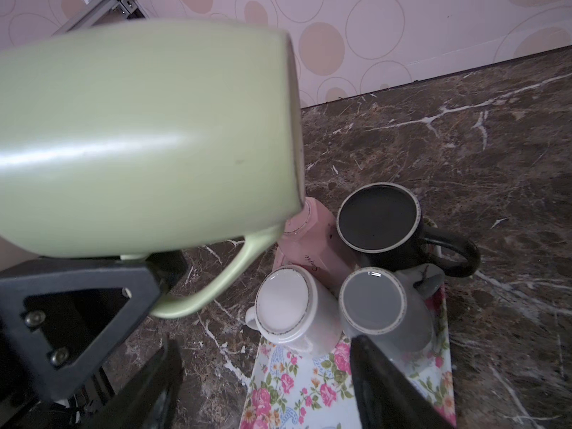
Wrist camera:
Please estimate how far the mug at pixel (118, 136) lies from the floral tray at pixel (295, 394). That's roughly 32.0cm.
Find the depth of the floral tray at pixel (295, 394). Roughly 28.9cm.
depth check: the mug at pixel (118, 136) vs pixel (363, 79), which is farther Probably pixel (363, 79).
